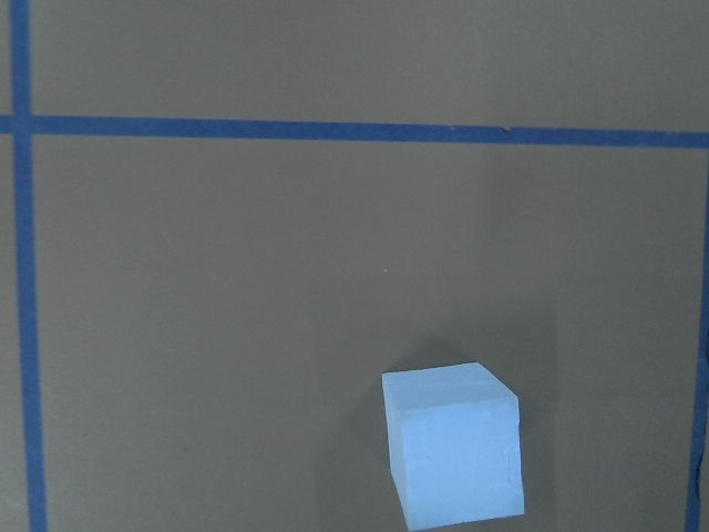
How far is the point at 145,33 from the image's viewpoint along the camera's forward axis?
27.6 centimetres

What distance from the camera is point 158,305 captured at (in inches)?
11.44

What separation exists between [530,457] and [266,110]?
261mm

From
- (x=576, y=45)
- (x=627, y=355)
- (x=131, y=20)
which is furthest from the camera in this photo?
(x=627, y=355)

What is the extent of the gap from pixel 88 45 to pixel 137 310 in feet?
0.48

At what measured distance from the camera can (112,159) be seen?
0.921 feet

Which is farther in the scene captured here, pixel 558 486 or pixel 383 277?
pixel 558 486

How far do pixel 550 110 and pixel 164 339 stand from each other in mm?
259

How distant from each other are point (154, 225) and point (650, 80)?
0.984 ft

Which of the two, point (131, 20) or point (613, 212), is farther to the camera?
point (613, 212)

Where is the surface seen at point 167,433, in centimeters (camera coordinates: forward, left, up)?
(29.8, 10.8, -9.6)

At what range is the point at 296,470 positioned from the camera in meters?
0.31

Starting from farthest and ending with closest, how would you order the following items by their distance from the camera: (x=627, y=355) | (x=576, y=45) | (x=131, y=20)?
1. (x=627, y=355)
2. (x=576, y=45)
3. (x=131, y=20)

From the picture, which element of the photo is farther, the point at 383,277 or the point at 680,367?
the point at 680,367

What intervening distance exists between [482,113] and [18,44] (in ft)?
0.84

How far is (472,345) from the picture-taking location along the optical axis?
12.16 inches

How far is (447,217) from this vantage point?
0.30 m

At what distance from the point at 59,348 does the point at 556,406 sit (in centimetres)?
29.4

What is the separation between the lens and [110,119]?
0.914 feet

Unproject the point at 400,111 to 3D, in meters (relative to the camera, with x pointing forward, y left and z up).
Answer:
(0.292, -0.026, 0.089)

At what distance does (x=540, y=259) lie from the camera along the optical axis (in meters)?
0.31

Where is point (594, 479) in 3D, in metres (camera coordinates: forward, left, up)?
(0.324, -0.151, -0.133)

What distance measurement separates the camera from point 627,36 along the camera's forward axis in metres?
0.30
